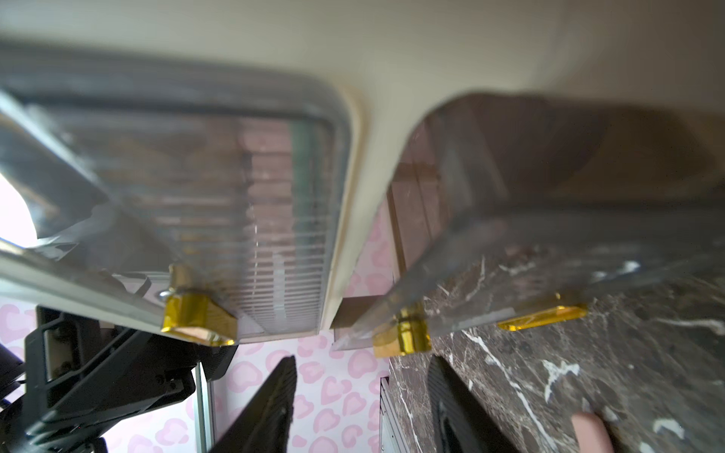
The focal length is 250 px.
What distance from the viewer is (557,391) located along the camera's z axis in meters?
0.177

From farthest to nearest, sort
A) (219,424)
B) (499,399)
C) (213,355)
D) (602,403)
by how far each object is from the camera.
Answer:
1. (219,424)
2. (499,399)
3. (213,355)
4. (602,403)

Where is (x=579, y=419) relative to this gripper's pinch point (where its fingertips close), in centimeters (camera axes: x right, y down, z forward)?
(13.2, 5.7, 5.8)

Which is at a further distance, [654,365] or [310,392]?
[310,392]

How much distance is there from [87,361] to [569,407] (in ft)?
0.957

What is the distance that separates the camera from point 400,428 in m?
0.496

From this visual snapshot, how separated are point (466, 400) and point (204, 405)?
2.066 feet

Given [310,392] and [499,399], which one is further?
[310,392]

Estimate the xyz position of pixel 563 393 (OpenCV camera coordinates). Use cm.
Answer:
(14.0, 10.6, 17.4)

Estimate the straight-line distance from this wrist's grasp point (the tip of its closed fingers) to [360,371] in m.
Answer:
0.584

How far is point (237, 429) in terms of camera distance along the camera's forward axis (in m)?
0.063

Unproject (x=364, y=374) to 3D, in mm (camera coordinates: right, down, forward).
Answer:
(13, 332, 614)

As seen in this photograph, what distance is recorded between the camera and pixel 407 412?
1.500 ft

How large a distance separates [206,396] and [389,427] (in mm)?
389

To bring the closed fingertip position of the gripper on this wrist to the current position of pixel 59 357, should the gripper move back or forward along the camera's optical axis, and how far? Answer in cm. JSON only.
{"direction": "forward", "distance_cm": 3.7}

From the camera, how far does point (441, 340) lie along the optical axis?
333mm

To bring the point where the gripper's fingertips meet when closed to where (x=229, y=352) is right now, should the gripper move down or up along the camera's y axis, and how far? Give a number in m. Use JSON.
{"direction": "down", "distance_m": 0.052}

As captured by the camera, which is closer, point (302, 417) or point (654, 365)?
point (654, 365)

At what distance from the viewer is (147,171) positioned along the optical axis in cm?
4.1

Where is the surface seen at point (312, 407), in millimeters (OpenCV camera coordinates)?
(-112, 397, 600)

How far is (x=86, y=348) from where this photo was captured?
0.452 ft

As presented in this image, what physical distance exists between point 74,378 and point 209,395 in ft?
1.569

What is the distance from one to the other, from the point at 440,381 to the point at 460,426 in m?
0.015

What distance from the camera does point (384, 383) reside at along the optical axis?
0.602 m

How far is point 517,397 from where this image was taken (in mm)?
213

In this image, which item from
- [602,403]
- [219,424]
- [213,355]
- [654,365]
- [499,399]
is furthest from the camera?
[219,424]

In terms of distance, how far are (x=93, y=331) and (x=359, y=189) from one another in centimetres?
18.9
